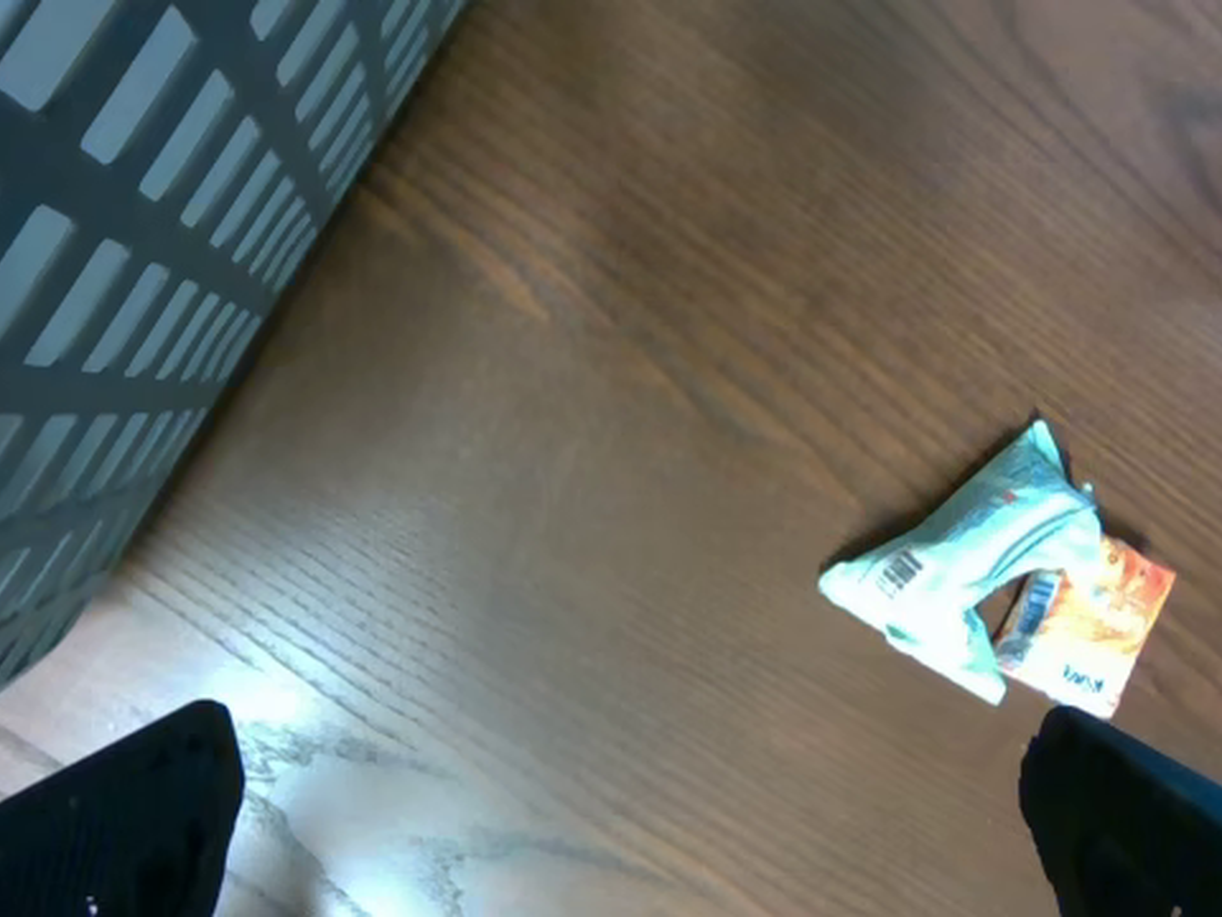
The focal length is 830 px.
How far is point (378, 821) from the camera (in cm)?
34.0
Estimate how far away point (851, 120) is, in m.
0.37
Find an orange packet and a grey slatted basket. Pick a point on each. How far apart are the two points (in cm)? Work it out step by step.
Orange packet: pixel (1075, 627), depth ~ 36.2 cm
Grey slatted basket: pixel (42, 304), depth ~ 14.5 cm
Offset in the image plane ~ 31.8 cm
Depth offset = 36.2 - 14.5 = 21.7 cm
Distance = sqrt(offset in the image plane**2 + depth offset**2) = sqrt(31.8**2 + 21.7**2) = 38.5 cm
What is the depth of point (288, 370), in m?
0.33
